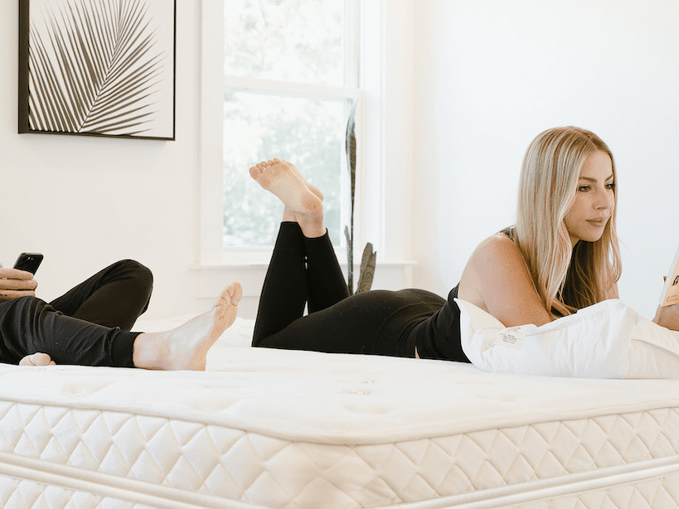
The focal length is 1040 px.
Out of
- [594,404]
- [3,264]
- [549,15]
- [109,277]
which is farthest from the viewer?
[549,15]

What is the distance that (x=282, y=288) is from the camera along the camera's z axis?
3125 mm

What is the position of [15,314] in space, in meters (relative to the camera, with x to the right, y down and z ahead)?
(-0.72, 0.13, 2.26)

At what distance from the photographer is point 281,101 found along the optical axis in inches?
168

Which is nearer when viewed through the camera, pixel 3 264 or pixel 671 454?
pixel 671 454

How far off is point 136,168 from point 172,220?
0.24m

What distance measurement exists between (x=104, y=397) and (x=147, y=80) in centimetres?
223

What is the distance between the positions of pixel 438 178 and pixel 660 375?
267cm

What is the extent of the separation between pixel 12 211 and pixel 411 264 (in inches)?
75.0

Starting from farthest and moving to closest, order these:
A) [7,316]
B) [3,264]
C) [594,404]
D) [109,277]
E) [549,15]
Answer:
1. [549,15]
2. [3,264]
3. [109,277]
4. [7,316]
5. [594,404]

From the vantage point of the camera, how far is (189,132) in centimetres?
379

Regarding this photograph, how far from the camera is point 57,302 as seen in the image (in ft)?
9.07

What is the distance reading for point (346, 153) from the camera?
432 cm

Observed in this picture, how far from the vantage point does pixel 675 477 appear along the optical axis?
174cm

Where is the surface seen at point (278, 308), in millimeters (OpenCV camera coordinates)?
(-182, 163, 3106)

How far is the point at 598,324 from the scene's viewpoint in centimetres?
189

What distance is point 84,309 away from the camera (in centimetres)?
263

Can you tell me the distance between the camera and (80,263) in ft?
11.2

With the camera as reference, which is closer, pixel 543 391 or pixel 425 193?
pixel 543 391

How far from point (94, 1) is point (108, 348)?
1722 millimetres

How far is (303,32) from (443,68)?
63 cm

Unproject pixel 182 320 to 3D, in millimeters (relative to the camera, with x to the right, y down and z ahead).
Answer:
(-503, 212, 3305)

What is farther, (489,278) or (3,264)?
(3,264)
